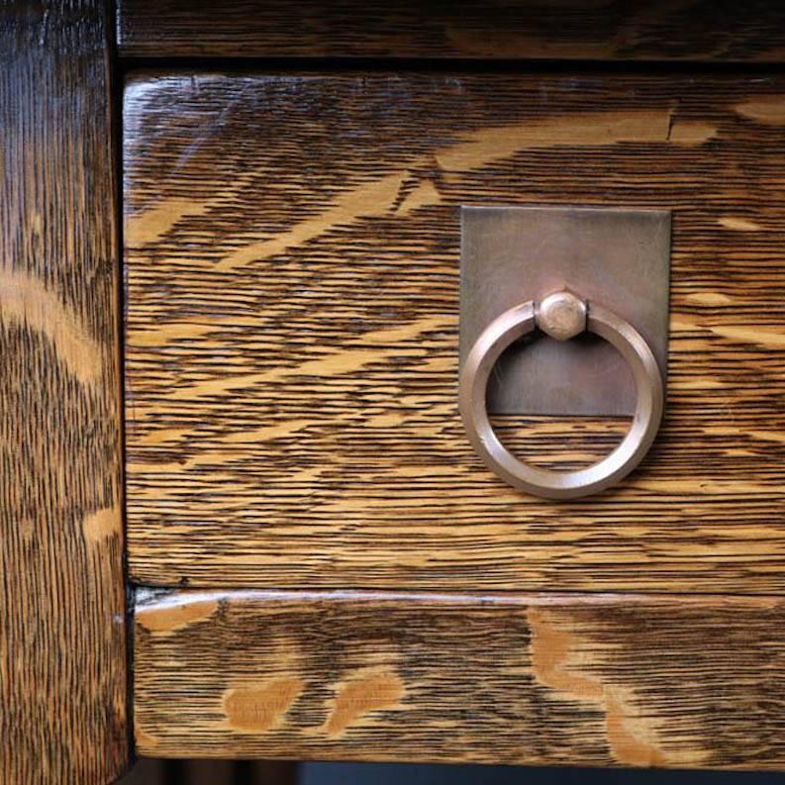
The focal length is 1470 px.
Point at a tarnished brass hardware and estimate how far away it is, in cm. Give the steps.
Position in the image: (549, 268)
Edges: (559, 207), (569, 415)
Size in pixels = sqrt((569 - 559)^2 + (415 - 207)^2) = 208 px
Actual size: about 4.1 cm
Depth = focal length * actual size / size in pixels = 1470 * 4.1 / 208 = 29.0 cm
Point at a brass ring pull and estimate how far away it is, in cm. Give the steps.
Position in the image: (561, 327)
Edges: (524, 303), (601, 489)
Size in pixels = sqrt((601 - 524)^2 + (489 - 303)^2) = 201 px
Actual size: about 4.0 cm
Depth = focal length * actual size / size in pixels = 1470 * 4.0 / 201 = 29.3 cm
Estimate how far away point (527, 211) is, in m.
0.291
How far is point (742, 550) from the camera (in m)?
0.298
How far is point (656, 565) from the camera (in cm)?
29.9
